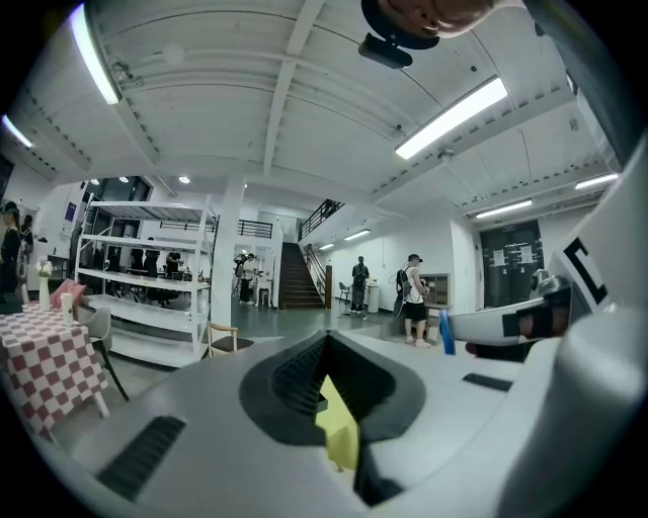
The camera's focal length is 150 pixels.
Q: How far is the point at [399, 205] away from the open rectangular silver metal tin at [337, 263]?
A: no open rectangular silver metal tin visible
